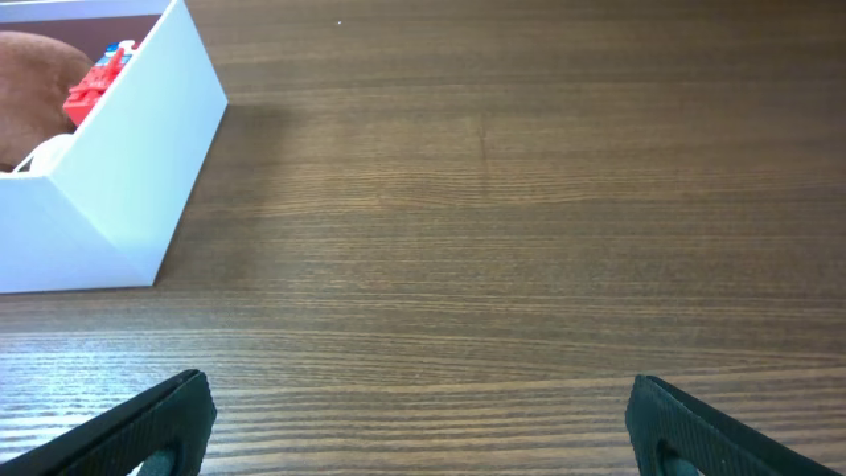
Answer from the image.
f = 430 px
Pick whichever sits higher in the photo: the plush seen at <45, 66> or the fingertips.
the plush seen at <45, 66>

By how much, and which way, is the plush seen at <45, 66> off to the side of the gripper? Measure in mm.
247 mm left

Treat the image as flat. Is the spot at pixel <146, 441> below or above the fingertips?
below

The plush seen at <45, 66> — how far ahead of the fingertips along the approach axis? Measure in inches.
9 in

